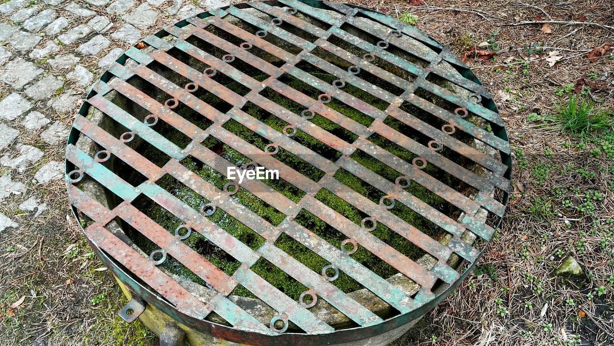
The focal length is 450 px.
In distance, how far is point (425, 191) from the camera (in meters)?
2.61

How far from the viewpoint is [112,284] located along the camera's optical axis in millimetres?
2426

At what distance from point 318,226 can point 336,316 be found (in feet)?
2.82

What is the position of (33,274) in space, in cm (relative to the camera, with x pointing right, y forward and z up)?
(-150, 245, -55)

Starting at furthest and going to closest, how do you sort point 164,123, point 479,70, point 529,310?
point 479,70, point 164,123, point 529,310

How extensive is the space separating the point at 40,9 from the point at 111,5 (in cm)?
57

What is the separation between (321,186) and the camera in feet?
6.39

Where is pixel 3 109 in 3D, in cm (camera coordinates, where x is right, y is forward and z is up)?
(-210, 309, 44)

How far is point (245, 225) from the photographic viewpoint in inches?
70.7

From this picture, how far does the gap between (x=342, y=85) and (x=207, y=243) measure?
1102mm

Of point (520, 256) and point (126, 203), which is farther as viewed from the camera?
point (520, 256)

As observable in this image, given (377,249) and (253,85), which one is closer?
(377,249)

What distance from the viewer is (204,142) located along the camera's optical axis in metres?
2.90

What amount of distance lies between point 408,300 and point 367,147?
0.74 meters

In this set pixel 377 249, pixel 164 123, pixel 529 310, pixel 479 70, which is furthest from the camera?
pixel 479 70

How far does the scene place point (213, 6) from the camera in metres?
3.79

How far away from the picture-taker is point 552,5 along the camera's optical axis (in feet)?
12.4

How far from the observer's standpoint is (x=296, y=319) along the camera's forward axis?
157 cm

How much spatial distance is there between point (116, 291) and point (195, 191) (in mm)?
921

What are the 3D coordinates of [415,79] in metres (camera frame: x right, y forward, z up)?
(0.62, 2.58, 0.54)

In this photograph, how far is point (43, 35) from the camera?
355 cm

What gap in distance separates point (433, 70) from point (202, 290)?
1.64 m

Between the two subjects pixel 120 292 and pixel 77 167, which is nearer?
pixel 77 167
